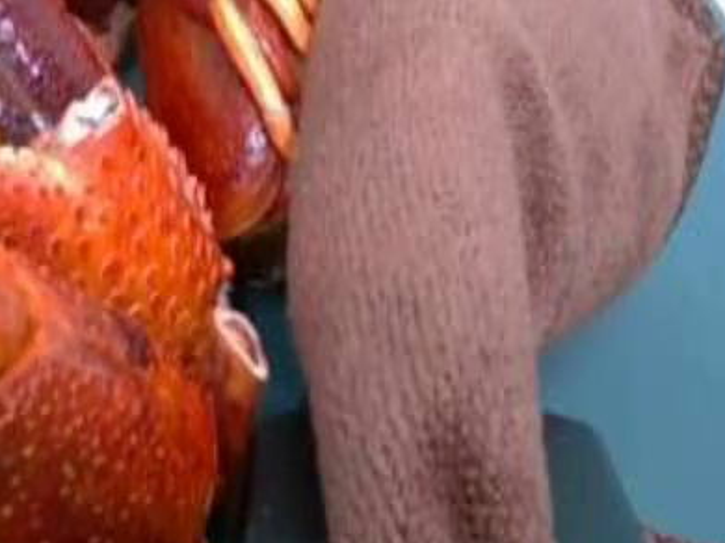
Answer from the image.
Can you tell how far point (x=183, y=177) is from the camera (cm)? Roughly is fine. Say it as you would aloud.
Answer: Thirteen centimetres
Tell me the distance from the camera to point (x=510, y=238). (in cm) Roughly is fine. Say it as you would aloud.
Answer: Eleven centimetres
Depth reading at point (x=233, y=192) (cm)? Roughly is fine. Say it as you would aloud.
Answer: Fifteen centimetres
Point (x=599, y=482) — depth (cm)? Roughly is fine. Say it as you would aloud.
Answer: Twelve centimetres
i need the depth for point (x=231, y=112)
(in cm) Roughly is fine. Say it as you would aloud.
Answer: Fourteen centimetres
